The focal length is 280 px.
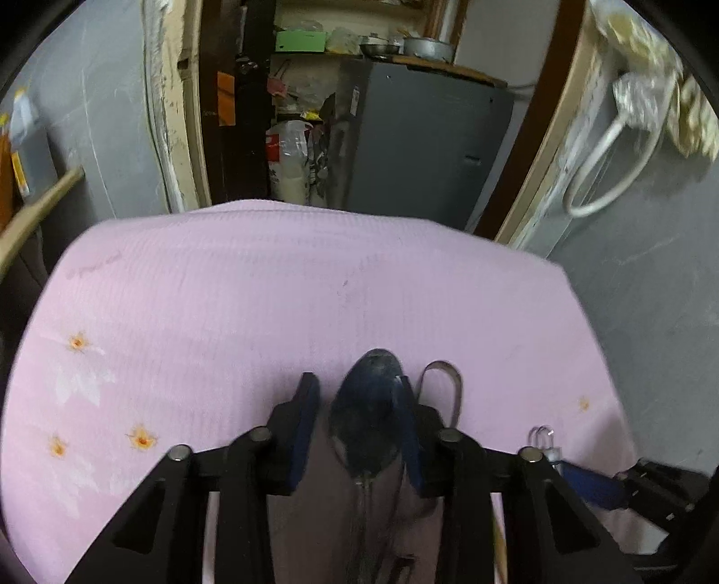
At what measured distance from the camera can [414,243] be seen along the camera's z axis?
0.189 meters

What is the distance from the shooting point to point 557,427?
12.8 centimetres

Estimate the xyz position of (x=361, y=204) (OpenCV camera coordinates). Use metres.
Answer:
(0.019, -0.358, 0.862)

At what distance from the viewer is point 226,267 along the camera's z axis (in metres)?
0.151

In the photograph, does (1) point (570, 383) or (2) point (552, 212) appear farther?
(2) point (552, 212)

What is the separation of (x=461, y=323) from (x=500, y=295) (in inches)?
1.92

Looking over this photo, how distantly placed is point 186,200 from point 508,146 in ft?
3.052

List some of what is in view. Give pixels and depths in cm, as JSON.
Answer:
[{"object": "grey cabinet", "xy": [418, 144], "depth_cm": 70.5}, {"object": "pink cloth", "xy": [270, 279], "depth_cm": 15.2}, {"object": "metal spoon", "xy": [369, 404], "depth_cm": 11.5}]

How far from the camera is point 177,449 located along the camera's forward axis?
68 millimetres

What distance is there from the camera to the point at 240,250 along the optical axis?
0.160 m

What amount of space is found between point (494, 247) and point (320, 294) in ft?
0.516

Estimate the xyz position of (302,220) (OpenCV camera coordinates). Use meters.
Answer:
(-0.037, -0.065, 0.184)

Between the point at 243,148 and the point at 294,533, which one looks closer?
the point at 294,533

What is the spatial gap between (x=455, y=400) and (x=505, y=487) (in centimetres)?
6.6

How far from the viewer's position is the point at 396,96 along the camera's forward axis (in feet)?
1.869

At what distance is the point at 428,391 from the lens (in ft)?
0.435

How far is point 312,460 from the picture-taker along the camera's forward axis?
10.5 centimetres

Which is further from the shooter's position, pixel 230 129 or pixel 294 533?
pixel 230 129
